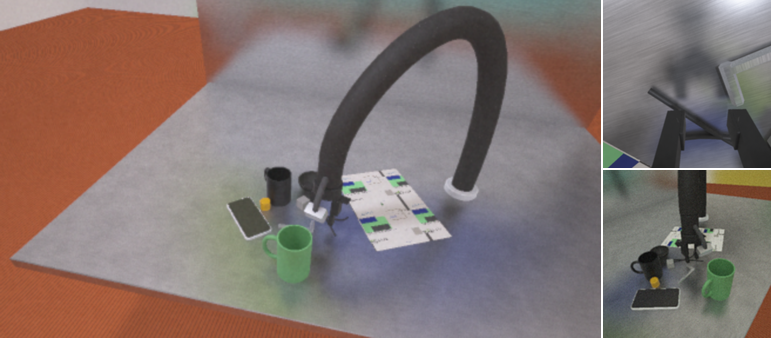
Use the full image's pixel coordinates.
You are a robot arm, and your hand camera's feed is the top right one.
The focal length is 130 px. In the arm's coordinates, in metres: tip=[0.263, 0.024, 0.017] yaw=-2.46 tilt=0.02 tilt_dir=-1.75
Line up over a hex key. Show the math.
Hex key: pixel (766, 55)
Where the gripper would land: (704, 103)
Error right in the picture ≈ 0.041 m
Error up in the picture ≈ 0.040 m
Picture right, in the arm's axes = (cos(yaw), sin(yaw)) = (cos(-2.46), sin(-2.46)) = (-0.777, -0.630)
Picture up, in the arm's axes = (-sin(yaw), cos(yaw)) = (0.630, -0.777)
Move = error right × picture right + error up × picture up = 0.041 × (-0.777, -0.630) + 0.040 × (0.630, -0.777) = (-0.007, -0.057) m
Target = tip + move = (0.263, 0.024) + (-0.007, -0.057) = (0.256, -0.033) m
Length of the move = √((-0.007)² + (-0.057)²) = 0.057 m
Already lined up (within 0.02 m)? 0.057 ≥ 0.02, so no
